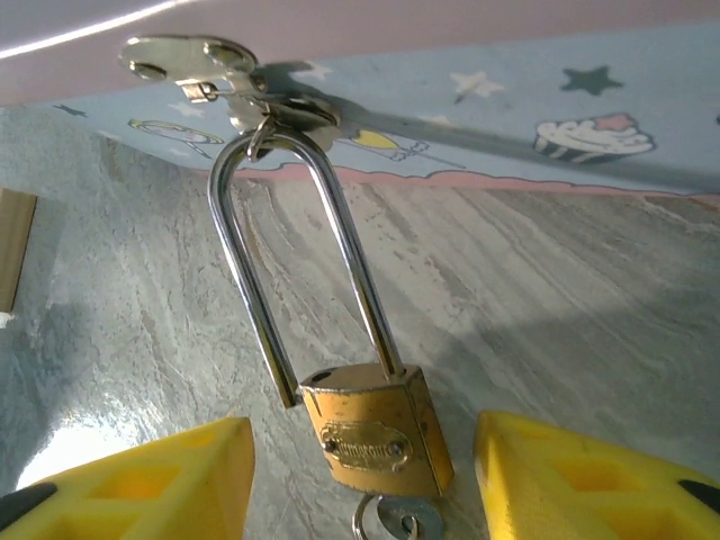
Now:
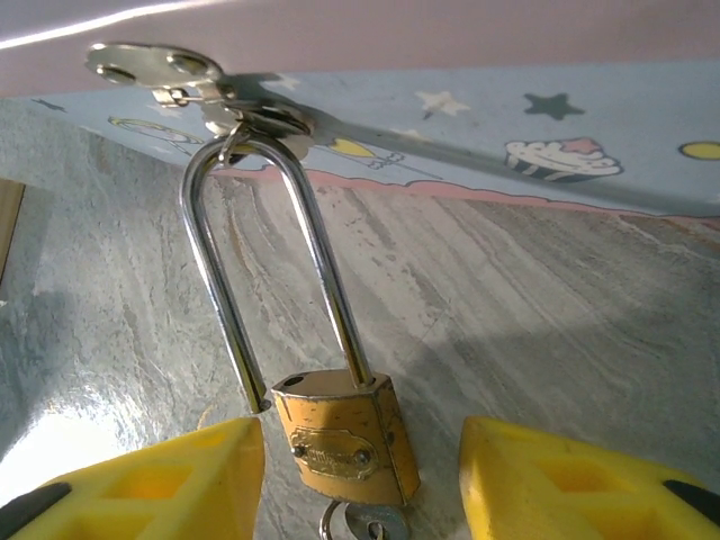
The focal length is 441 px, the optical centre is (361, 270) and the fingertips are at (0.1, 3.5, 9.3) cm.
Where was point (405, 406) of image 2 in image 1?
[434, 397]
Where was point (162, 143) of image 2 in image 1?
[180, 145]
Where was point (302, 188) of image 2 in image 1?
[328, 181]
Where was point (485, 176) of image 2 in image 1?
[510, 162]
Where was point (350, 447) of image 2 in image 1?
[383, 439]
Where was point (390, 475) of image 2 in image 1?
[425, 465]
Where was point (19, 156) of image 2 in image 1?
[30, 169]
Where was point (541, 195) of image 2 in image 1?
[566, 179]
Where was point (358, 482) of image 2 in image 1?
[392, 474]
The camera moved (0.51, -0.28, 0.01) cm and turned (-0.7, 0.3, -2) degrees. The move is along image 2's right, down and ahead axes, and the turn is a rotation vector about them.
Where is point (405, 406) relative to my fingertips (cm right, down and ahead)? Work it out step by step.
In image 1: (434, 397)
Lens distortion: small
Without the rotation = (434, 397) rotated by (0.7, -0.3, 2) degrees = (427, 393)
Parallax in x = 427 - 405 = 22 px
Pixels from centre = 427 - 361 = 66 px
Depth = (focal length * move right - pixels from centre * move ahead) / parallax = (441 * 0.51 - 66 * 0.01) / 22 = (224.91 - 0.66) / 22 = 224.25 / 22 = 10.2 cm
Right of the camera = (x - centre x) * depth / focal length = (405 - 361) * 10.2 / 441 = 1.0 cm
Down from the camera = (y - centre y) * depth / focal length = (406 - 270) * 10.2 / 441 = 3.1 cm
From the fingertips = (right, down, depth) - fingertips = (1.0, 3.1, 10.2) - (0.1, 3.5, 9.3) = (0.9, -0.4, 0.9) cm
Between the fingers? maybe
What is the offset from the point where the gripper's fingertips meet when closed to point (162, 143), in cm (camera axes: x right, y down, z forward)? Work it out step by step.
In image 1: (180, 145)
Lens distortion: small
Without the rotation = (180, 145) rotated by (0.7, -0.3, 2) degrees = (181, 133)
Parallax in x = 181 - 162 = 19 px
Pixels from centre = 181 - 361 = -180 px
Depth = (focal length * move right - pixels from centre * move ahead) / parallax = (441 * 0.51 - (-180) * 0.01) / 19 = (224.91 - (-1.8)) / 19 = 226.71 / 19 = 11.9 cm
Right of the camera = (x - centre x) * depth / focal length = (162 - 361) * 11.9 / 441 = -5.4 cm
Down from the camera = (y - centre y) * depth / focal length = (143 - 270) * 11.9 / 441 = -3.4 cm
From the fingertips = (right, down, depth) - fingertips = (-5.4, -3.4, 11.9) - (0.1, 3.5, 9.3) = (-5.5, -6.9, 2.6) cm
Between the fingers? no
